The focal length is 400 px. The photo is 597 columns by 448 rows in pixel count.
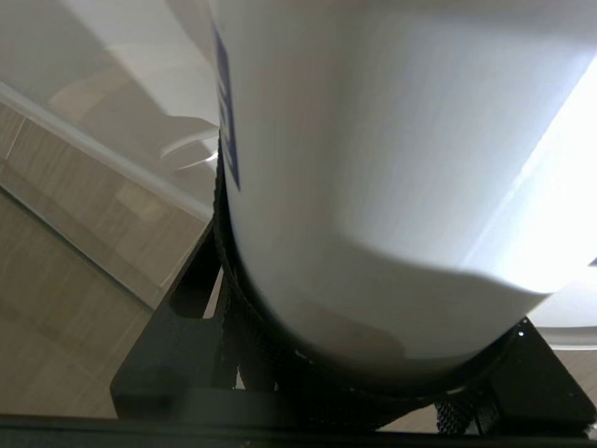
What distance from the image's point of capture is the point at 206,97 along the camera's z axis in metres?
0.215

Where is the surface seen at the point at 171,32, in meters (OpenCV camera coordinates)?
(-0.064, -0.098, 0.202)

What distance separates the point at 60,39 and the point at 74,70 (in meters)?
0.016

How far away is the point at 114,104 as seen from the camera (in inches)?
8.69

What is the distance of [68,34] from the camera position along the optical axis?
20.6cm

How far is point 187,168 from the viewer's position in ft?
0.766

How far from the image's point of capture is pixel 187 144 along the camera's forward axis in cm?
22.7

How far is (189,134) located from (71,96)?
69mm

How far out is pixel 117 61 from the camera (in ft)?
0.691

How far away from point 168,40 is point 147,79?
0.078 feet

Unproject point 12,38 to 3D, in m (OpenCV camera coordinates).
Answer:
(-0.152, -0.098, 0.209)

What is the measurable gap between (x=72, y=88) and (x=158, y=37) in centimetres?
5.9

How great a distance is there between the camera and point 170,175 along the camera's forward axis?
0.777 feet

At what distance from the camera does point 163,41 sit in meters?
0.204

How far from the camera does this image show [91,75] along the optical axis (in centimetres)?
21.5

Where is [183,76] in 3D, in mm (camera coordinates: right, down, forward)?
(-61, -78, 211)
